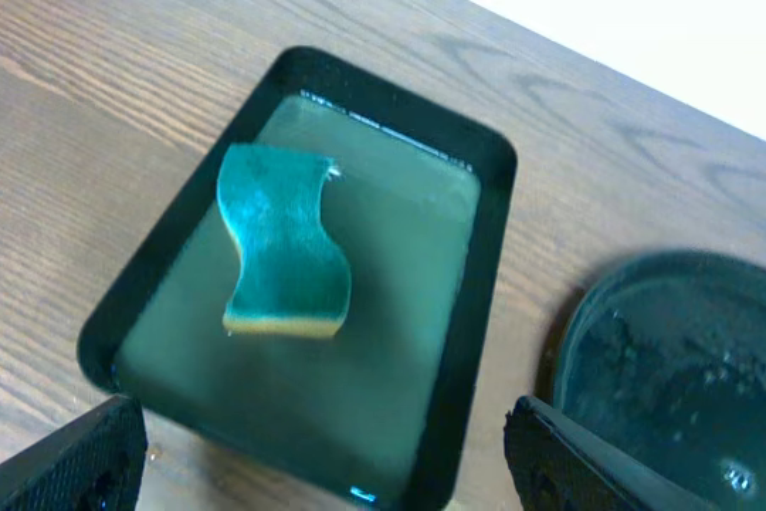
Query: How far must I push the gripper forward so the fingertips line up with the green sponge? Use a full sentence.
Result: Along where the gripper points, the separation between its tips and the green sponge is 146 mm.
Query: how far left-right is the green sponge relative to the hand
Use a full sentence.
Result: Relative to the jaws, the side-to-side position of the green sponge is 18 mm to the left.
